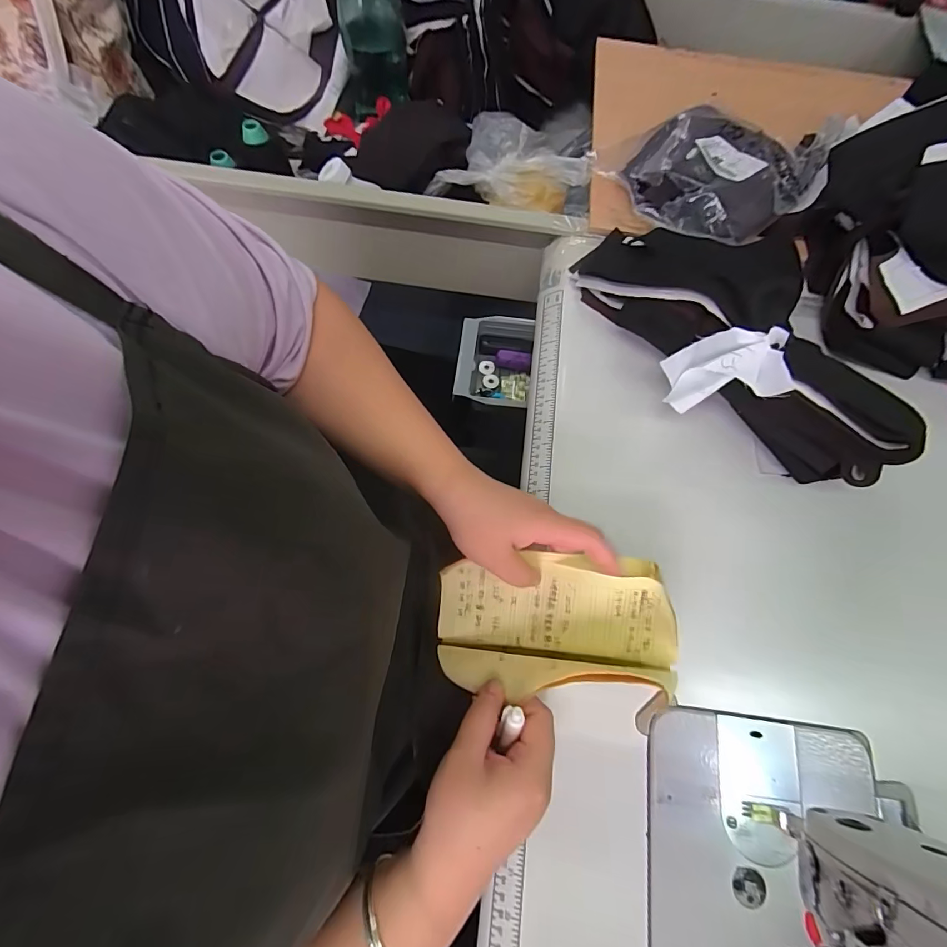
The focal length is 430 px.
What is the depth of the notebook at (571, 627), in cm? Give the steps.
Edges: (437, 629), (677, 629)
Actual span ≈ 18.9 cm
Apparent span = 677 - 437 = 240 px
Depth = focal length × actual span / apparent span = 430 × 18.9 / 240 = 33.9 cm
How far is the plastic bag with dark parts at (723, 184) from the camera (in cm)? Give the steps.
Edges: (616, 177), (858, 123)
Actual span ≈ 30.1 cm
Apparent span = √((858 - 616)² + (177 - 123)²) = 248 px
Depth = focal length × actual span / apparent span = 430 × 30.1 / 248 = 52.2 cm
